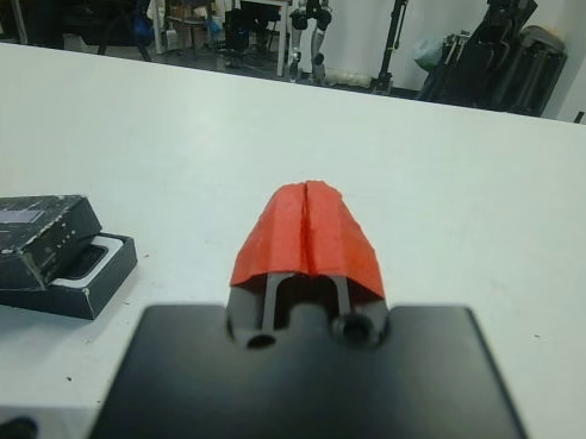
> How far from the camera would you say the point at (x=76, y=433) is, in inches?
I'd estimate 5.9 in.
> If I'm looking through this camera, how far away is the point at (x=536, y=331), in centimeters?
Estimated at 22.0 cm.
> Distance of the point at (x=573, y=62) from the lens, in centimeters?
Approximately 195.7 cm.
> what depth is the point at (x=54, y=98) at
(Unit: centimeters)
I'd say 48.1 cm.
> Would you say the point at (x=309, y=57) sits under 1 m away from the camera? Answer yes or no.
no
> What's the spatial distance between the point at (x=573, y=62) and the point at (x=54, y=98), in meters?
Around 2.516 m.
